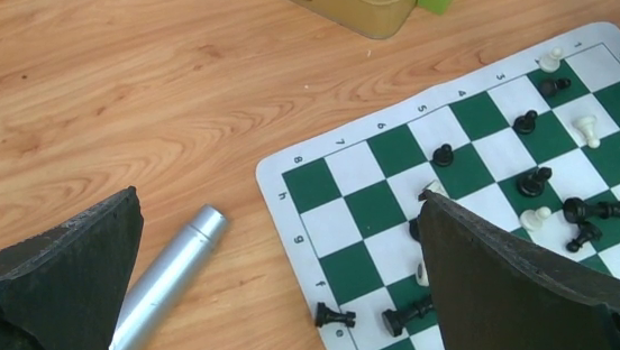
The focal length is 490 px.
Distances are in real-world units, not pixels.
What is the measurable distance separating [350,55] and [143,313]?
0.886ft

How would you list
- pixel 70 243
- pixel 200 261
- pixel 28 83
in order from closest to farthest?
pixel 70 243, pixel 200 261, pixel 28 83

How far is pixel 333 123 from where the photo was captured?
408 millimetres

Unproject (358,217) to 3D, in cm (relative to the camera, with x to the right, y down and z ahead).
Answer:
(3.7, 3.2, 37.8)

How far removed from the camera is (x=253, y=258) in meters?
0.372

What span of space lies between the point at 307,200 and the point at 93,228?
0.917ft

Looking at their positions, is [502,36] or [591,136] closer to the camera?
[591,136]

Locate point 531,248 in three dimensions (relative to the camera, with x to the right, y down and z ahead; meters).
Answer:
(0.046, 0.015, 0.104)

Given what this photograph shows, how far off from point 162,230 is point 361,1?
0.811 feet

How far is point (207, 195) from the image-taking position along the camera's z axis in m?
0.391

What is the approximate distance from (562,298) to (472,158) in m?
0.324

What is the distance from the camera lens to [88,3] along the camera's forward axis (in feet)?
1.540

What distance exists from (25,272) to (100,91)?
390 millimetres

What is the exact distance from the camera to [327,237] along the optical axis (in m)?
0.374

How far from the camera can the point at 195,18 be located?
455 millimetres

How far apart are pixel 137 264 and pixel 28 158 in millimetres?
145

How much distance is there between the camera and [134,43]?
1.474ft

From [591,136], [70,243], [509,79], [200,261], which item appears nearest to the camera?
[70,243]

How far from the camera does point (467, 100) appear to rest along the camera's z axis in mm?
407

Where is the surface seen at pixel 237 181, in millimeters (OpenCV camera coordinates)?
(-59, 5, 395)

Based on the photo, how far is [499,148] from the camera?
0.390 meters

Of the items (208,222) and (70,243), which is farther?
(208,222)

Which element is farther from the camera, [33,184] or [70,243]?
[33,184]
